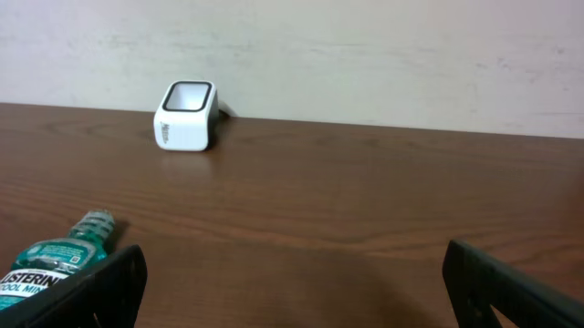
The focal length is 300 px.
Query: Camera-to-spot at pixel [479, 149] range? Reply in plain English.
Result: The range from the camera to the spot at pixel [479, 149] is 0.523 metres.
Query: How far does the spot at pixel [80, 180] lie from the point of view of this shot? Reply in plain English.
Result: The spot at pixel [80, 180] is at a depth of 0.411 metres.
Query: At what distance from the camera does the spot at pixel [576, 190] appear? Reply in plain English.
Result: The spot at pixel [576, 190] is at a depth of 0.426 metres.
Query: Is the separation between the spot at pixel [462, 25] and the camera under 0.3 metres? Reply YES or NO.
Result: NO.
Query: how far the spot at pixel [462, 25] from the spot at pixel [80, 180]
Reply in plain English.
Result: The spot at pixel [462, 25] and the spot at pixel [80, 180] sit about 0.630 metres from each other.
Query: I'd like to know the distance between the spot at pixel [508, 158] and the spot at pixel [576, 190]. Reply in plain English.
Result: A string stretched from the spot at pixel [508, 158] to the spot at pixel [576, 190] would measure 0.099 metres.
